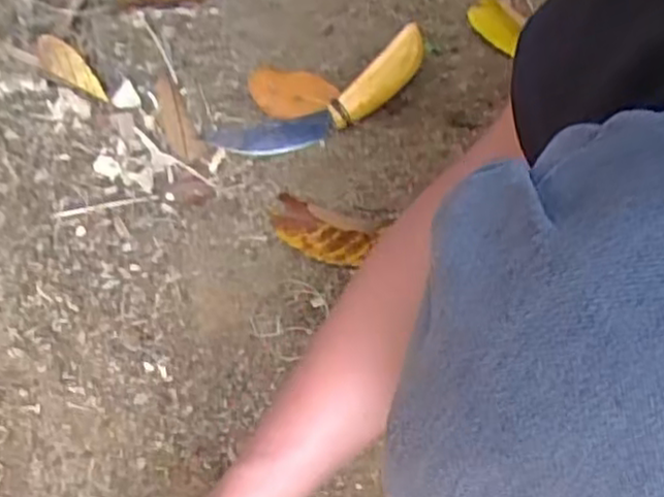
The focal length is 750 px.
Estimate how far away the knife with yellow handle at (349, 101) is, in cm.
66.9
